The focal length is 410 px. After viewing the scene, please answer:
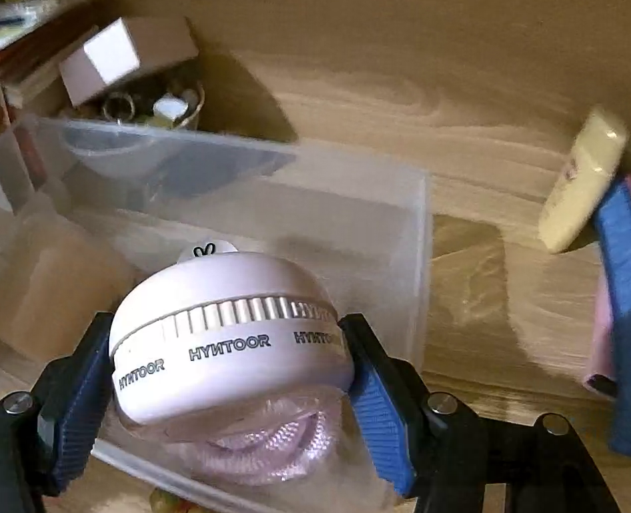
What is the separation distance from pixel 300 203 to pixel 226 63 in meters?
0.135

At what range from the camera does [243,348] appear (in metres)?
0.079

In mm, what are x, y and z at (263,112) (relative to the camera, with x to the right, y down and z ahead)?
(-38, -109, 298)

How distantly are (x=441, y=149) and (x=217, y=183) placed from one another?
16.4 cm

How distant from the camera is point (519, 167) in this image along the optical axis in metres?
0.276

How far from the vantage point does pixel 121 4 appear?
0.799ft

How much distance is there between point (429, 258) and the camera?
6.36 inches

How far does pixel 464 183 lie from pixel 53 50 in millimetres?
315

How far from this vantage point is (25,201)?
23.0cm

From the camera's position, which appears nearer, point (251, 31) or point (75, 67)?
point (75, 67)

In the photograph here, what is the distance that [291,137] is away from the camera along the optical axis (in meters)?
0.309

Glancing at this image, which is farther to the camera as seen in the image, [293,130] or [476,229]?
[293,130]

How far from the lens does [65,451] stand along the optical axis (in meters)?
0.060

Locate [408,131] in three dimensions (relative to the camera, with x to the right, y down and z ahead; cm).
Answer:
(6.9, -8.7, 28.1)

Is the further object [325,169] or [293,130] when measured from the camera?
[293,130]

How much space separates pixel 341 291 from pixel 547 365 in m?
0.135

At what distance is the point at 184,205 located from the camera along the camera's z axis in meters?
0.251

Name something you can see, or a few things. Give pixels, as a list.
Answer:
- pink cord (267, 437)
